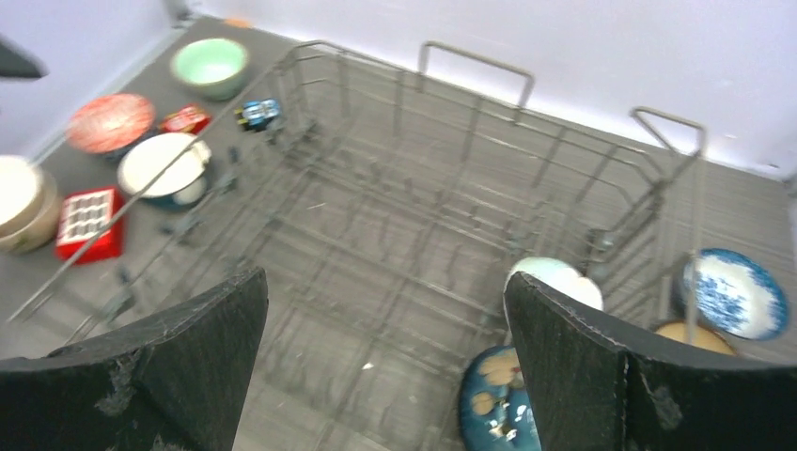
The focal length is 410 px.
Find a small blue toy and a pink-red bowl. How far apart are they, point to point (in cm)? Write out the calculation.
Small blue toy: at (258, 111), depth ~ 66.5 cm
Pink-red bowl: at (111, 122), depth ~ 59.2 cm
Gap across the image ~ 19.8 cm
Depth gap = 66.5 - 59.2 = 7.3 cm
Straight-line distance = sqrt(gap across the image**2 + depth gap**2) = sqrt(19.8**2 + 7.3**2) = 21.1 cm
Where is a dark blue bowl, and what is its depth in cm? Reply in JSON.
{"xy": [491, 404], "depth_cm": 34.4}
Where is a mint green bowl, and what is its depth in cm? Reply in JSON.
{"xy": [209, 64], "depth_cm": 69.3}
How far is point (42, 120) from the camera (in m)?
0.687
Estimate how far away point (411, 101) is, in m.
0.715
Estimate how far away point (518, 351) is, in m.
0.135
